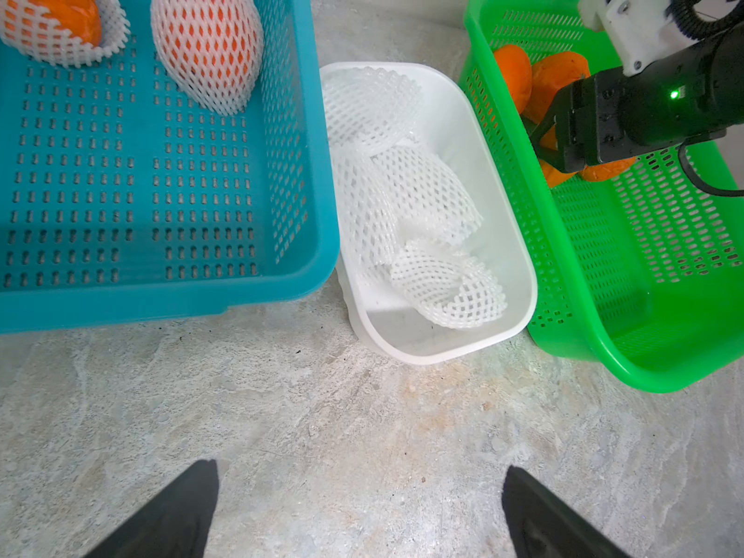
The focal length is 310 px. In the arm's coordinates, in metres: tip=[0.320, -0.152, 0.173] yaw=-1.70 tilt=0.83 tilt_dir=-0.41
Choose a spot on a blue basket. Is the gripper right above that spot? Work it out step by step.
Blue basket: pixel (123, 299)
Going straight down, the gripper lands at: (304, 429)
Error right in the image ≈ -0.096 m
Error up in the image ≈ 0.060 m
Image right, in the arm's axes = (cos(yaw), sin(yaw)) = (cos(-1.70), sin(-1.70)) = (-0.129, -0.992)
Image up, in the arm's axes = (-sin(yaw), cos(yaw)) = (0.992, -0.129)
Move = error right × image right + error up × image up = -0.096 × (-0.129, -0.992) + 0.060 × (0.992, -0.129) = (0.072, 0.087) m
Target = tip + move = (0.320, -0.152) + (0.072, 0.087) = (0.392, -0.065) m
Distance to move = √(0.072² + 0.087²) = 0.113 m
Lined up (within 0.02 m)? 0.113 ≥ 0.02, so no
